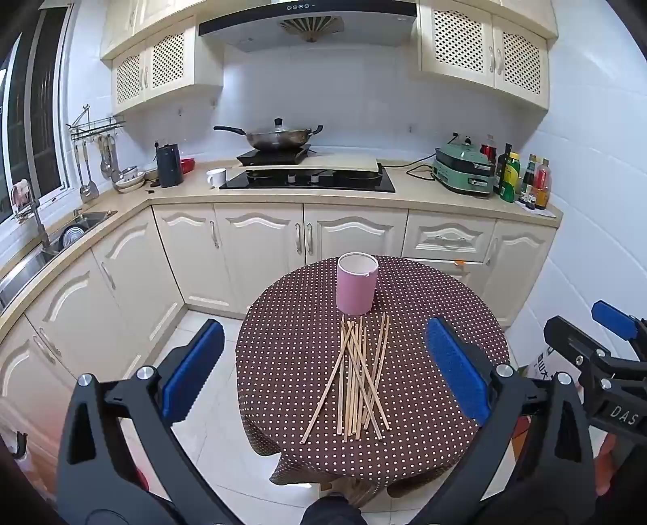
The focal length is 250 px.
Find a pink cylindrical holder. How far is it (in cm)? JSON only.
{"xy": [357, 289], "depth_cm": 46.6}
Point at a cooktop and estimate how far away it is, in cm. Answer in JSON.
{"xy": [307, 179], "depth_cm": 100.3}
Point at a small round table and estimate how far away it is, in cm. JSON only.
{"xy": [425, 444], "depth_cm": 25.5}
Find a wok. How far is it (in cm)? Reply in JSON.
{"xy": [279, 135], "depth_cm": 97.6}
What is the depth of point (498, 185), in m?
0.98
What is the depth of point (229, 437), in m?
0.76
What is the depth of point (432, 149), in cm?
124.2
